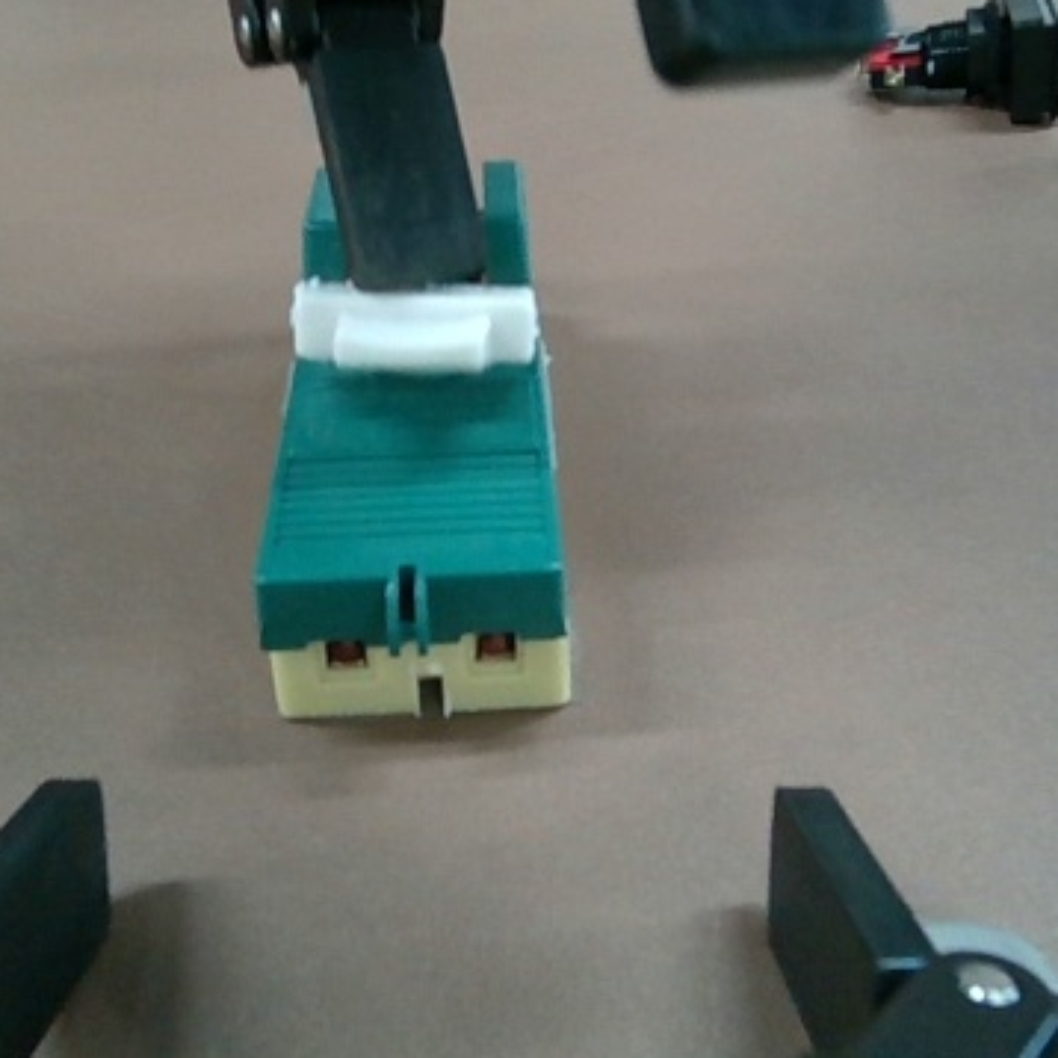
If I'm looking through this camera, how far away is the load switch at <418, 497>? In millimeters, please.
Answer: 170 mm.
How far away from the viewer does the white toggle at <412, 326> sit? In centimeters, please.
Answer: 18.0 cm.
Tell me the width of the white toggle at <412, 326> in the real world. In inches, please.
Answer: 0.5 in.
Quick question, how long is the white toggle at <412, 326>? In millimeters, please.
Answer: 40 mm.
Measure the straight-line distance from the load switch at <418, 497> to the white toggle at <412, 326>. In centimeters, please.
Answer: 2.8 cm.
